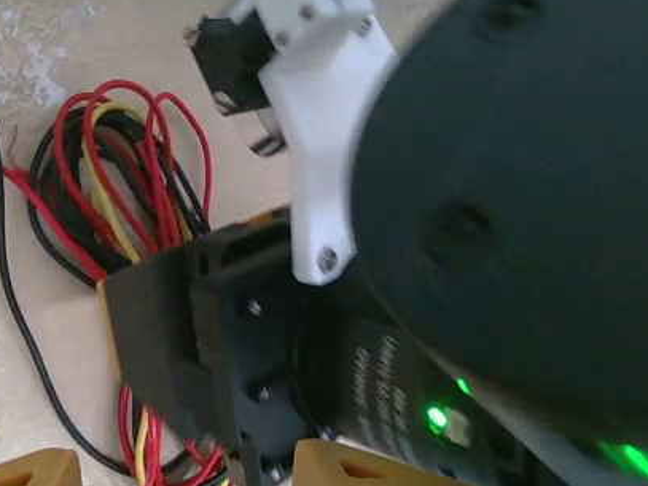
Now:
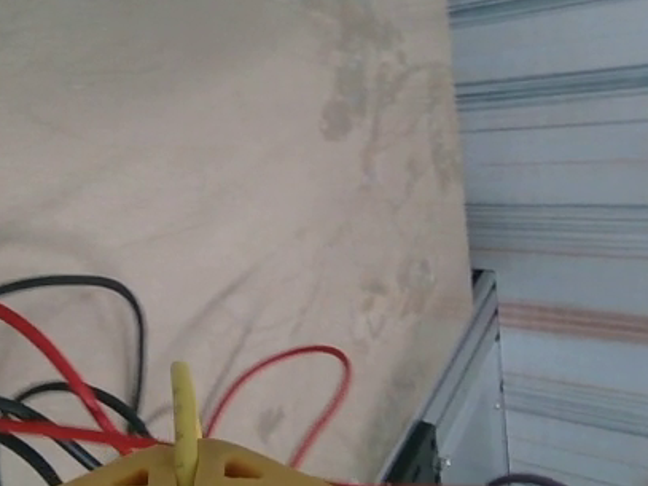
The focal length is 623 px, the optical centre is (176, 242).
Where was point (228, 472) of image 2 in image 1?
on the gripper
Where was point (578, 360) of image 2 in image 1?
out of view
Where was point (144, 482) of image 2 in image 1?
on the gripper
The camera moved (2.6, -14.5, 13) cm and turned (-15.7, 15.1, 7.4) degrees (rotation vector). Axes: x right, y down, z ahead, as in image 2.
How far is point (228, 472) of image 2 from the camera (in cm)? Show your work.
Same point in image 1: it moves with the camera, so can't triangulate
Depth by eye: about 8.1 cm
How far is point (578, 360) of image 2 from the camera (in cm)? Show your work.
Same point in image 1: out of view, so can't triangulate
Depth by eye: about 59.8 cm
